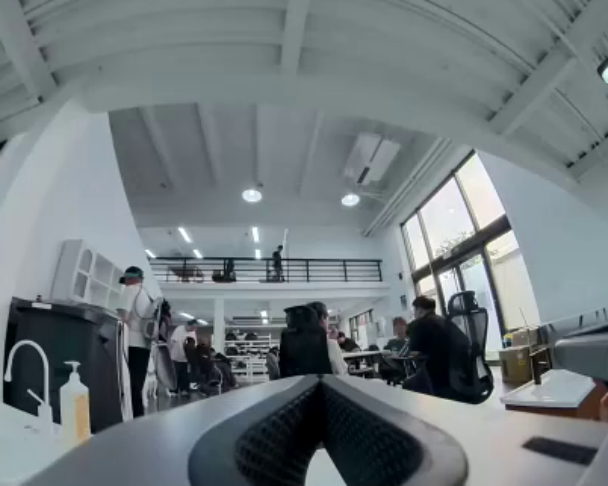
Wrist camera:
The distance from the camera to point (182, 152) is 552 cm.
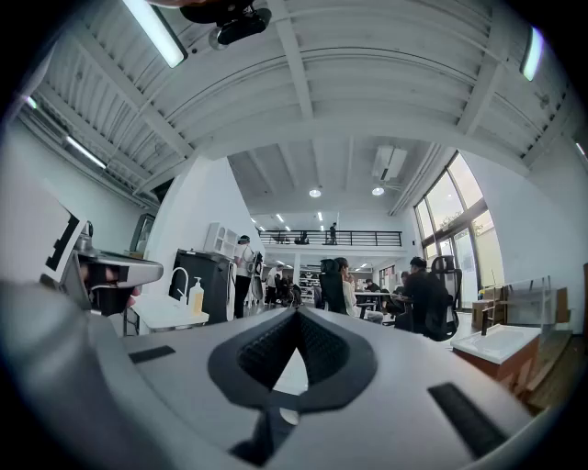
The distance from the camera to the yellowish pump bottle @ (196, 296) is 85 cm.
